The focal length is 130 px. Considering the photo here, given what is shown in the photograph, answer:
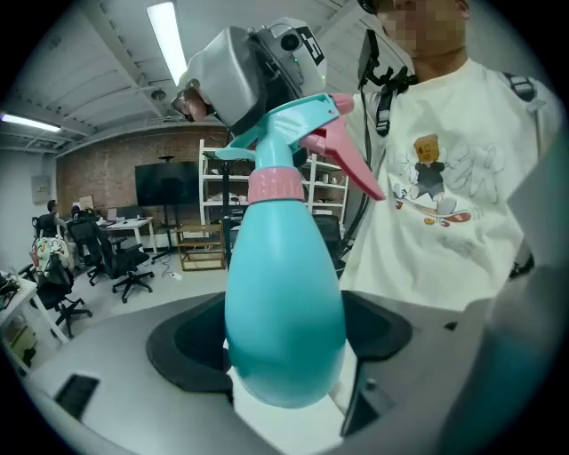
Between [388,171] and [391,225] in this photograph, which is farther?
[388,171]

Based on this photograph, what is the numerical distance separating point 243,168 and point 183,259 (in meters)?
1.98

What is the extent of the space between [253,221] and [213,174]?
7.561 feet

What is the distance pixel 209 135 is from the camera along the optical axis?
212.3cm

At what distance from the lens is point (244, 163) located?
2.49 meters

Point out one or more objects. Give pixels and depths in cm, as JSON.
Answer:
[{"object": "pink collar", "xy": [276, 185], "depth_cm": 6.2}, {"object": "bottle", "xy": [285, 311], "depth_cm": 5.2}]

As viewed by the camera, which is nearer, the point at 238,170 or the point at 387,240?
the point at 387,240

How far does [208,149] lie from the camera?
1717 mm

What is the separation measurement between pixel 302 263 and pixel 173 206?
2.84 m

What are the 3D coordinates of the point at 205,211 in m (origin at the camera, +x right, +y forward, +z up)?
(-1.315, 2.091, 0.270)

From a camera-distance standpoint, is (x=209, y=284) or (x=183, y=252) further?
(x=183, y=252)

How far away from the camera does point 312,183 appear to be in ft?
8.44

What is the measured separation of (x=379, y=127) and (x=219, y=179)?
2.45m

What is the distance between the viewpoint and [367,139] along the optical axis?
20.5 centimetres

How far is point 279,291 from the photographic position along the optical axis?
0.180 feet

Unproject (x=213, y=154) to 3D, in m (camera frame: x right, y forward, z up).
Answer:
(-1.143, 1.907, 1.217)

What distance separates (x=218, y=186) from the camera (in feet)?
7.70

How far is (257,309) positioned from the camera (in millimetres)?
52
